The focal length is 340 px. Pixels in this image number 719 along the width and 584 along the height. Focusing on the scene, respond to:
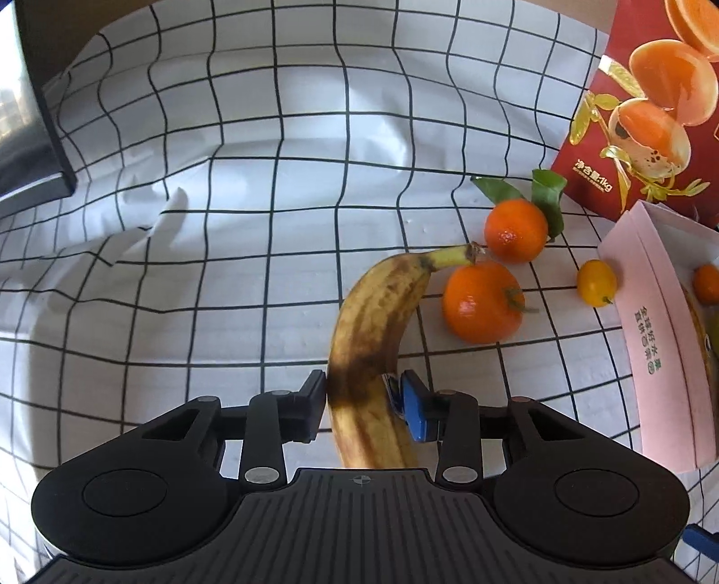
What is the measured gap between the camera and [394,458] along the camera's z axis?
0.400ft

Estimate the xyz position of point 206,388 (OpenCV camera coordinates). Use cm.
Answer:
(-8.8, 5.3, 17.4)

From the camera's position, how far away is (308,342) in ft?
0.627

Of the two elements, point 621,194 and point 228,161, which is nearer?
point 228,161

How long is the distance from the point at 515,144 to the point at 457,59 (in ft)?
0.287

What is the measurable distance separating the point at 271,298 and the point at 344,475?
155 mm

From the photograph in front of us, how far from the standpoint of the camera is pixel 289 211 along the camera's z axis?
0.729 ft

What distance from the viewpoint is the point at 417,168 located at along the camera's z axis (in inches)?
8.79

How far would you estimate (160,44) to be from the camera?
17.3cm

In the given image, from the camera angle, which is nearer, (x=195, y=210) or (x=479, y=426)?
(x=479, y=426)

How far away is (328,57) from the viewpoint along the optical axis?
19.5cm

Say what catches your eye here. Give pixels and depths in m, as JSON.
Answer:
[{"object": "brown-spotted banana", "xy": [378, 324], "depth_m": 0.147}, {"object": "small yellow fruit", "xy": [596, 283], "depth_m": 0.191}, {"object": "white checked cloth", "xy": [225, 202], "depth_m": 0.210}]

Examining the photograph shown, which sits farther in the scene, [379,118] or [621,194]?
[621,194]

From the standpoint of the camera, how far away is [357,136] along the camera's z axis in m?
0.212

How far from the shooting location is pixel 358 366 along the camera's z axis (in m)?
0.138

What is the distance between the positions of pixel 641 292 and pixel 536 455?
202mm

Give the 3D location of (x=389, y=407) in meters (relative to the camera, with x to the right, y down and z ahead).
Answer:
(0.012, 0.046, 0.132)

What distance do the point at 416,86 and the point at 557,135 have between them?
160 mm
